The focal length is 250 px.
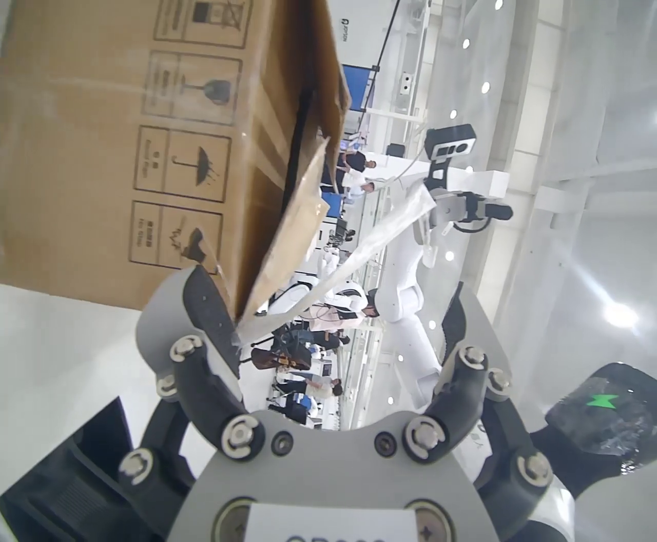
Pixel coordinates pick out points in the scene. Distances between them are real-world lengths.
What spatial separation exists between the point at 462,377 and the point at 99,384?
32.6cm

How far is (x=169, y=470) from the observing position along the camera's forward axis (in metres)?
0.06

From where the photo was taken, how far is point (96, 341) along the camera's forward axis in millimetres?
222

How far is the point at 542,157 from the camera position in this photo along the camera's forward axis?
4449 millimetres

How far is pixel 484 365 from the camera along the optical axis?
0.08m

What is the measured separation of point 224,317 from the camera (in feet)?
0.35

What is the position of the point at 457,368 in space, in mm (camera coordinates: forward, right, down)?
(77, 39, 31)

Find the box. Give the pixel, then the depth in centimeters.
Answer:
(128, 127), 10.9 centimeters

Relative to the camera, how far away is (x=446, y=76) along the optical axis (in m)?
5.38

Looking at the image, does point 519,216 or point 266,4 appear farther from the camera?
point 519,216

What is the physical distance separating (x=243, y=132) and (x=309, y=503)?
135 millimetres

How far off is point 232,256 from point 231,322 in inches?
1.25

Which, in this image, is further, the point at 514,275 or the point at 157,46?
the point at 514,275

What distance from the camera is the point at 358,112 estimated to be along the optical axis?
4551mm

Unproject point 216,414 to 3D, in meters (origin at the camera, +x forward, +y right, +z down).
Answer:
(0.063, -0.032, 0.038)

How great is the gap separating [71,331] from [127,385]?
11.0 cm

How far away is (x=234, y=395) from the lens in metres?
0.08

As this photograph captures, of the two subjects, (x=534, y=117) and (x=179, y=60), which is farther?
(x=534, y=117)

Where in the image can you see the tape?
(370, 242)
